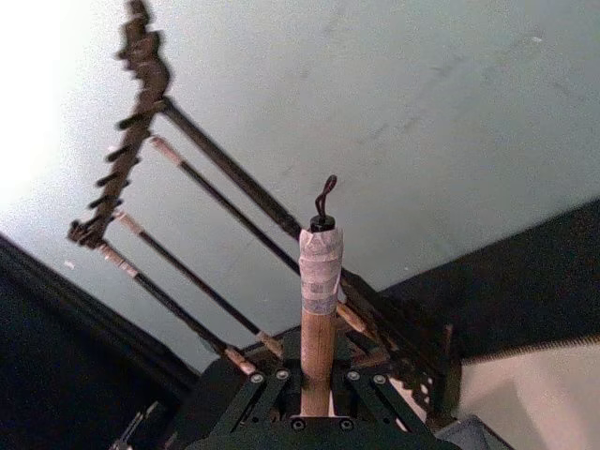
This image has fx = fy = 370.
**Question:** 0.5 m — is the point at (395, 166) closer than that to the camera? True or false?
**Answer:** true

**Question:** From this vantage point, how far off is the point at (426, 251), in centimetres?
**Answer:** It's roughly 46.9 cm from the lens.

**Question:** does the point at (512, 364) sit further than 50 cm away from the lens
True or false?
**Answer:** false

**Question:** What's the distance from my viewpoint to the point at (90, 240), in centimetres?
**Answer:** 42.0 cm, roughly.

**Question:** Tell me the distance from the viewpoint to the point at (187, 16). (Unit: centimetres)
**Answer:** Looks like 39.6 cm.

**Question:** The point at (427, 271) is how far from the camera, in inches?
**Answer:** Somewhere near 19.1 in.

